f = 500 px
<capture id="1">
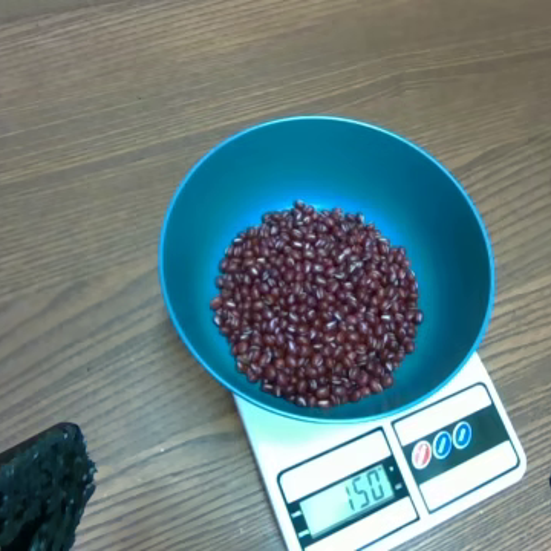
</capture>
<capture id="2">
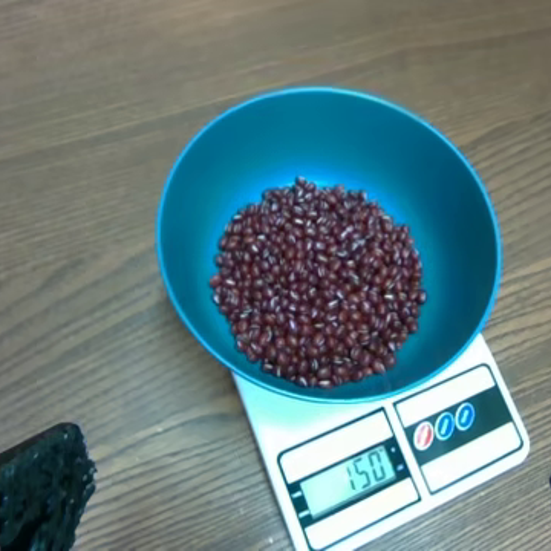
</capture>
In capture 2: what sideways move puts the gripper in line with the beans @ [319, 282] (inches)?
Left by 0.3 inches
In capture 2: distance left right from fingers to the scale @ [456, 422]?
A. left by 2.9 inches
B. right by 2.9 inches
B
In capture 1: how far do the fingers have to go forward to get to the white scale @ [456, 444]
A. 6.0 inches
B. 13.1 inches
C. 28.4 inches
A
